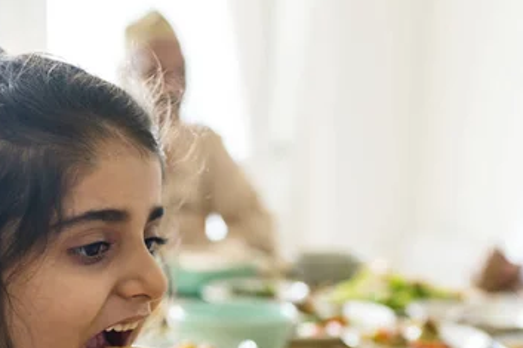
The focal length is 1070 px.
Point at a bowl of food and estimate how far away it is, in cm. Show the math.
Position in the image: (422, 339)
Opposite edges: (345, 335), (491, 342)
Span in pixels = sqrt((491 - 345)**2 + (342 - 335)**2) = 146 px
Physical span ~ 18.2 cm
Depth = focal length * physical span / span in pixels = 1070 * 18.2 / 146 = 133.4 cm
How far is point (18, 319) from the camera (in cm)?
83.9
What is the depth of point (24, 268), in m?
0.830
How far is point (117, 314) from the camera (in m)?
0.848
